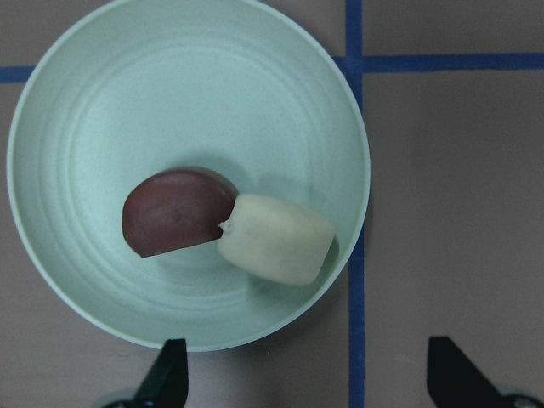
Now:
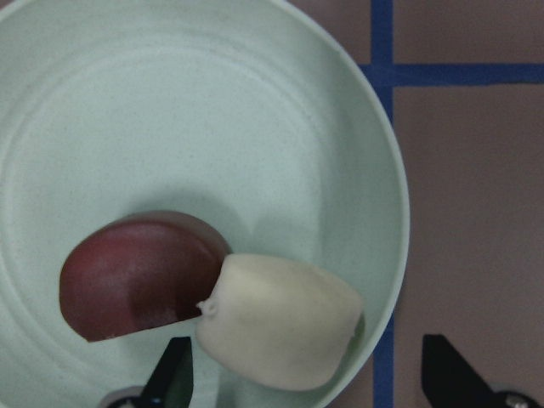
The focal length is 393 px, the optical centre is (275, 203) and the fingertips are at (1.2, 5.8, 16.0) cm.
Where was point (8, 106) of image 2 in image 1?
[78, 91]
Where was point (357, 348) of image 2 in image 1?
[333, 264]
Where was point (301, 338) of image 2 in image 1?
[289, 245]
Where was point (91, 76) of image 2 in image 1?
[137, 68]
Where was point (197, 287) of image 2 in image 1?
[218, 217]
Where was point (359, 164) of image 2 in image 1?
[335, 131]
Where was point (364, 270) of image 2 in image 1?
[338, 210]
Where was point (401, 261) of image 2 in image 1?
[364, 201]
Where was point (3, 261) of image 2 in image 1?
[73, 207]
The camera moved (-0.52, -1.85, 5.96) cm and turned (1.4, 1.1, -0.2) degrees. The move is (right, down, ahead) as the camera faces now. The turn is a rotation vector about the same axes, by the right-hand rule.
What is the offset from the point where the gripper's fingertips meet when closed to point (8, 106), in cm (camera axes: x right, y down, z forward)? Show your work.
Same point in image 1: (78, 91)
Lens distortion: small
With the camera's turn undone = (78, 91) rotated by (-1.4, -1.1, 0.2) degrees = (70, 100)
Shift in x = 70 - 8 = 62 px
Pixels from centre = 70 - 275 = -205 px
Depth = (focal length * move right - pixels from centre * move ahead) / shift = (393 * (-0.52) - (-205) * 5.96) / 62 = (-204.36 - (-1221.8)) / 62 = 1017.44 / 62 = 16.4 cm
Right of the camera = (x - centre x) * depth / focal length = (8 - 275) * 16.4 / 393 = -11.1 cm
Down from the camera = (y - centre y) * depth / focal length = (106 - 203) * 16.4 / 393 = -4.0 cm
Offset = (right, down, depth) - fingertips = (-11.1, -4.0, 16.4) - (1.2, 5.8, 16.0) = (-12.3, -9.8, 0.4) cm
Is that point where the fingertips would close? no
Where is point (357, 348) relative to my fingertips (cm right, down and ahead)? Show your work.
Same point in image 1: (333, 264)
Lens distortion: small
With the camera's turn undone = (333, 264) rotated by (-1.4, -1.1, 0.2) degrees = (325, 274)
Shift in y = 274 - 348 = -74 px
Pixels from centre = 274 - 203 = 71 px
Depth = (focal length * move down - pixels from centre * move ahead) / shift = (393 * (-1.85) - 71 * 5.96) / (-74) = (-727.05 - 423.16) / (-74) = -1150.21 / (-74) = 15.5 cm
Right of the camera = (x - centre x) * depth / focal length = (357 - 275) * 15.5 / 393 = 3.2 cm
Down from the camera = (y - centre y) * depth / focal length = (348 - 203) * 15.5 / 393 = 5.7 cm
Offset = (right, down, depth) - fingertips = (3.2, 5.7, 15.5) - (1.2, 5.8, 16.0) = (2.0, -0.1, -0.5) cm
Is that point where the fingertips would close? maybe
